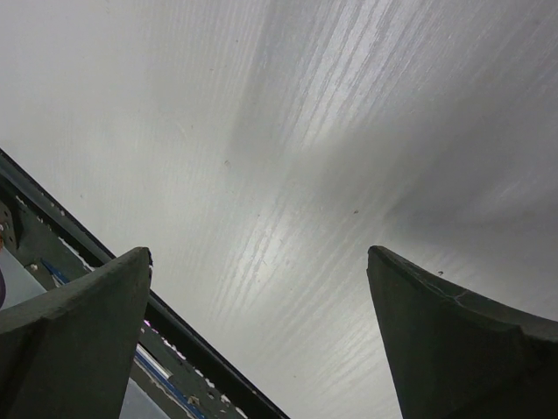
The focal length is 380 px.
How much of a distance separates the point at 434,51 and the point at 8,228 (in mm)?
438

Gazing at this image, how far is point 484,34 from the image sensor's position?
4.47 inches

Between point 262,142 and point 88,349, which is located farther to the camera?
point 262,142

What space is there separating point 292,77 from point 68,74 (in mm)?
163

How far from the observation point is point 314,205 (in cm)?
17.2

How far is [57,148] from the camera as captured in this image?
11.06 inches

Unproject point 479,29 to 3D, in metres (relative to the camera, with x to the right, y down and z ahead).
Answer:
(0.059, -0.053, 0.114)

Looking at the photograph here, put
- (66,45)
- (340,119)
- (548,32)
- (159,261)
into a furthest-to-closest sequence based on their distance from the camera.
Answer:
(159,261)
(66,45)
(340,119)
(548,32)

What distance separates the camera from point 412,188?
0.475 ft

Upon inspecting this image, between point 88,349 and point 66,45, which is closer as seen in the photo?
point 88,349

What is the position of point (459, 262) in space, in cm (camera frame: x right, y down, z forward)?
(6.9, 2.0, 14.7)

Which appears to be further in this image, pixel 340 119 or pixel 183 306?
pixel 183 306

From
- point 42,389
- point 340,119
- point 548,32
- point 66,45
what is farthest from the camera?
point 66,45

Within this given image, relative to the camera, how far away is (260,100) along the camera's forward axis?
164 millimetres

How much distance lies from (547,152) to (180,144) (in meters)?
0.161

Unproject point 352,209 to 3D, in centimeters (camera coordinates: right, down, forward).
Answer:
(3.1, 0.0, 16.3)

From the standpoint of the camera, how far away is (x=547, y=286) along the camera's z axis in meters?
0.133

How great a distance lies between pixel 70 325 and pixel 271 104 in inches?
4.52

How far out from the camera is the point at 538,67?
11.0 centimetres

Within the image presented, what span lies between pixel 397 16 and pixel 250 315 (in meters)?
0.179

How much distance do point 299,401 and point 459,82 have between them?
21.2cm

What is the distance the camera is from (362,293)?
0.179m

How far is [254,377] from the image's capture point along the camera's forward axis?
264mm
